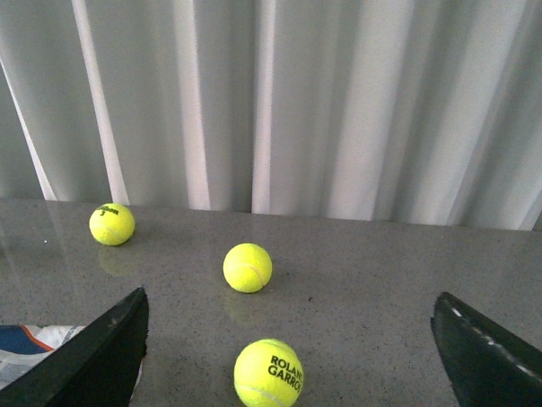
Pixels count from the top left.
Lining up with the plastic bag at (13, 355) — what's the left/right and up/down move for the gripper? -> I'd say 246 mm to the left and 220 mm down.
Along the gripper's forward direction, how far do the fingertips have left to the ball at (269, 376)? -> Around 136 mm to go.
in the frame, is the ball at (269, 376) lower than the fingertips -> Yes.
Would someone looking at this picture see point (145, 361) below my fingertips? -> Yes.
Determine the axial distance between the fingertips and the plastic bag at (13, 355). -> About 158 mm.
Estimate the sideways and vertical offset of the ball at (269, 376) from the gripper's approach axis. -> The in-plane displacement from the gripper axis to the ball at (269, 376) amounts to 5 mm to the right and 218 mm down.
